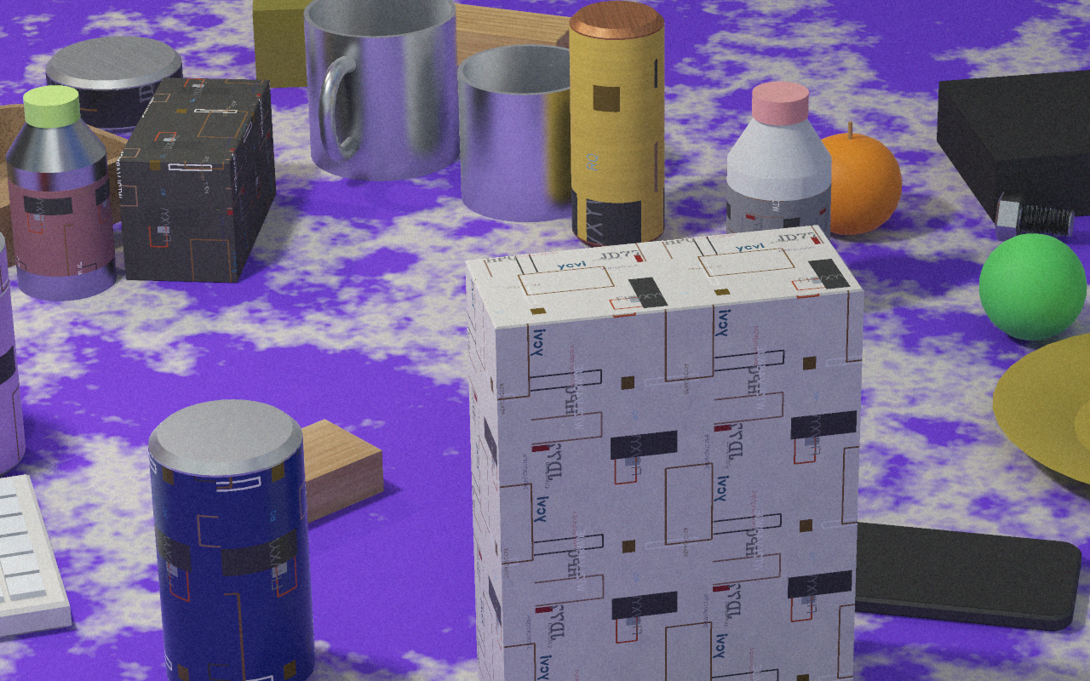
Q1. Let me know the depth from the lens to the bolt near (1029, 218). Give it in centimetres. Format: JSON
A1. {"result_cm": 183}

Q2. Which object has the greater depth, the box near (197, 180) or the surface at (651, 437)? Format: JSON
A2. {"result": "box near (197, 180)"}

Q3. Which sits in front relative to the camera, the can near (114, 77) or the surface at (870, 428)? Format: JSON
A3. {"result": "surface at (870, 428)"}

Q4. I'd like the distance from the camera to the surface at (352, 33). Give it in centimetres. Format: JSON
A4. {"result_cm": 198}

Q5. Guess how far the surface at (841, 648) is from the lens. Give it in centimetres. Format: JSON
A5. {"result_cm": 138}

